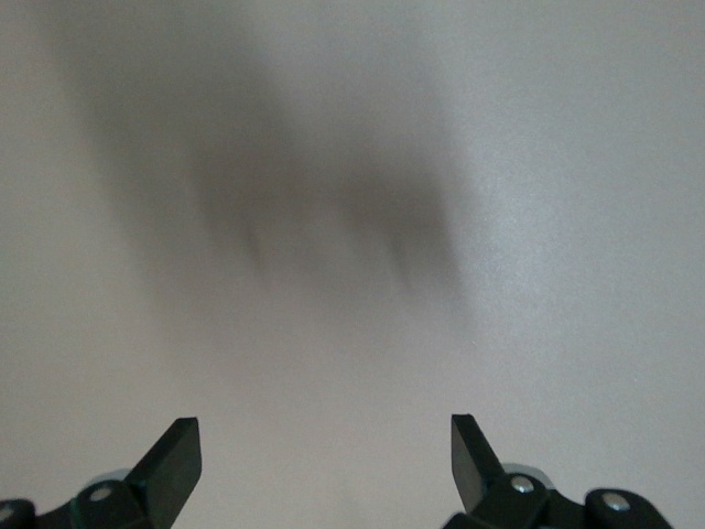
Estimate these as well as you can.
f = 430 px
Q: Which sits further from the lens, point (66,230) or point (672,171)?
A: point (66,230)
Q: What distance separates point (588,282) from the camera (cm)? Round it. Leave out the unit.
A: 26
Q: depth of point (644,418)
Answer in cm. Round it. Leave out the unit.
A: 27
